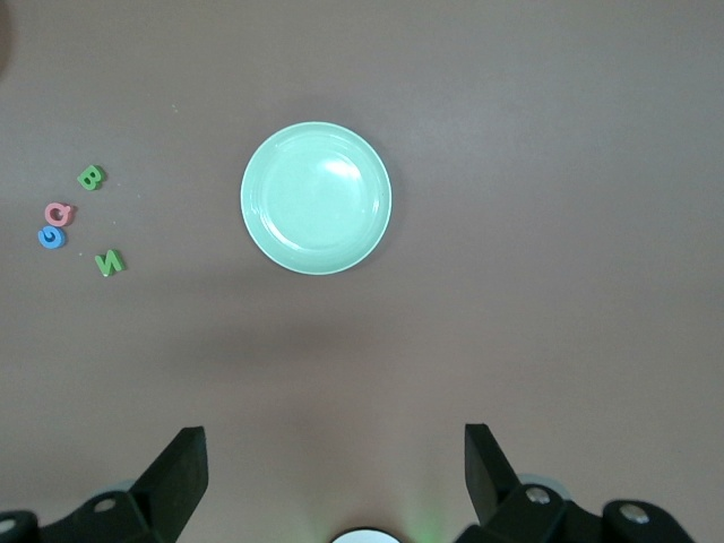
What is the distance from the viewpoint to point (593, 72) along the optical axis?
56.3 cm

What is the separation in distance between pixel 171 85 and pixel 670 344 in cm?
78.4

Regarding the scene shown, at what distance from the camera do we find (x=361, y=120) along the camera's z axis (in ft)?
1.904

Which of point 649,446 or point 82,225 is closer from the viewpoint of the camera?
point 82,225

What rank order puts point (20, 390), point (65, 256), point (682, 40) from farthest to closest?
point (20, 390) → point (65, 256) → point (682, 40)

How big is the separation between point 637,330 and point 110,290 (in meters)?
0.764

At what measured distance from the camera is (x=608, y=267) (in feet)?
1.999

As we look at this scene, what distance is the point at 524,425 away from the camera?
0.656m

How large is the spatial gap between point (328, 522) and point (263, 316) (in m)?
0.352

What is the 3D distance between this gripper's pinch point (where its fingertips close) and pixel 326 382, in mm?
498

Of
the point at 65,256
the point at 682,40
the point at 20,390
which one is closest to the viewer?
the point at 682,40

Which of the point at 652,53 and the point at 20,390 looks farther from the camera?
the point at 20,390

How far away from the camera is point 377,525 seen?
2.273ft

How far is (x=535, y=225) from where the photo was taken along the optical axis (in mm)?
601

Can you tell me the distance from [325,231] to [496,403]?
1.173 ft

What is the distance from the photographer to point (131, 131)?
1.928 feet

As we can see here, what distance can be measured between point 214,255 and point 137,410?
0.275 metres

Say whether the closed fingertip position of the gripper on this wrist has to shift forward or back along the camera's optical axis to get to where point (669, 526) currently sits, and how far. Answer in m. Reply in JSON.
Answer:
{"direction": "back", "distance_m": 0.072}

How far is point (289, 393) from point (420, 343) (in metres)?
0.209

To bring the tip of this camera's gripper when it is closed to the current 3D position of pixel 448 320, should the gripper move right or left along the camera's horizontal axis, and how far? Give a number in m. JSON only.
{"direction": "right", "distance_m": 0.131}

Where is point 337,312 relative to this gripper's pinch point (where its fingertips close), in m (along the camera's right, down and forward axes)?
(-0.028, -0.003, 0.465)

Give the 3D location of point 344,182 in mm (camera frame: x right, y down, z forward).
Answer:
(-27, -122, 592)

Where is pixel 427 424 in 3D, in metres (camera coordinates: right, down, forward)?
(0.094, 0.228, 0.659)

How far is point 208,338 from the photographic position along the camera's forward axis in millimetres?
640

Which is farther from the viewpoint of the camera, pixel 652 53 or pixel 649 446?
pixel 649 446

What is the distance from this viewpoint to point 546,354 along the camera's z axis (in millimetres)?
635

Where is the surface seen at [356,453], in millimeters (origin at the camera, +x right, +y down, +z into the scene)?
(-12, 276, 670)
